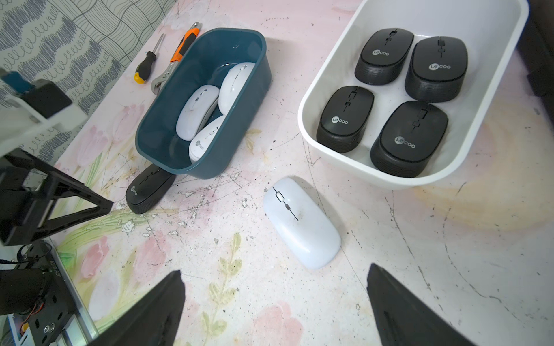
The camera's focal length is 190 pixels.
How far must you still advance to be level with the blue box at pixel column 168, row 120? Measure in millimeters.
288 millimeters forward.
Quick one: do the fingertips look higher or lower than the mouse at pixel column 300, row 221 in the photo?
The fingertips are lower in the photo.
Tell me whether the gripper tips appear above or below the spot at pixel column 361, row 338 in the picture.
In the picture, the gripper tips are above the spot at pixel column 361, row 338.
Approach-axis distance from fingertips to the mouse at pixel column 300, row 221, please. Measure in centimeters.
Close to 11.6 centimeters.
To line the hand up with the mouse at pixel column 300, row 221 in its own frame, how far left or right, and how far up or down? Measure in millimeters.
To center the mouse at pixel column 300, row 221 on the tool axis, the gripper moves 30 millimeters right and 65 millimeters down.
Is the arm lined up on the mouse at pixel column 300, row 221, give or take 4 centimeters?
No
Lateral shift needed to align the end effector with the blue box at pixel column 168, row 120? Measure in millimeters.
195 millimeters left to line up with the blue box at pixel column 168, row 120.
